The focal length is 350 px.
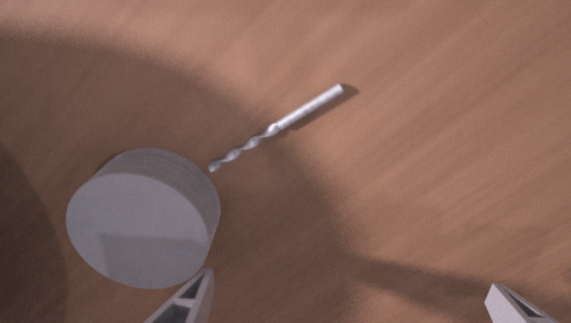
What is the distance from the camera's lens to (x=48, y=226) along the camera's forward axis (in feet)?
0.42

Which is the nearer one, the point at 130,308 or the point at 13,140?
the point at 13,140

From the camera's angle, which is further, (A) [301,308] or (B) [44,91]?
(A) [301,308]

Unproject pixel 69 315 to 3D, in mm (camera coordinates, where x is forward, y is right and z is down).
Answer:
(150, -92, 65)

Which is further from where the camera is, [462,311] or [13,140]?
[462,311]

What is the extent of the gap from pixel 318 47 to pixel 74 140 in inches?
3.26

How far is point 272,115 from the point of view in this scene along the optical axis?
4.24 inches

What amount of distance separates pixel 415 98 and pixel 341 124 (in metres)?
0.02

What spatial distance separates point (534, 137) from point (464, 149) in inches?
0.81

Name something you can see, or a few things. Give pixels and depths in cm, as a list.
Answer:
- cap (145, 219): 10.4 cm

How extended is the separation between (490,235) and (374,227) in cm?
4.1

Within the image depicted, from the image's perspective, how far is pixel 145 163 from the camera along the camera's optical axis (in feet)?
0.34

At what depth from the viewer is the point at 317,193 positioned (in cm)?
11.9

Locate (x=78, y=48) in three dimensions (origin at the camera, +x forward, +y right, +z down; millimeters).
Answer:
(101, -59, -33)

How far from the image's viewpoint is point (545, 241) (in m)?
0.12

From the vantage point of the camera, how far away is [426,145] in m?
0.11

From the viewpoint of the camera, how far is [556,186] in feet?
0.38

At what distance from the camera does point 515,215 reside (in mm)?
120
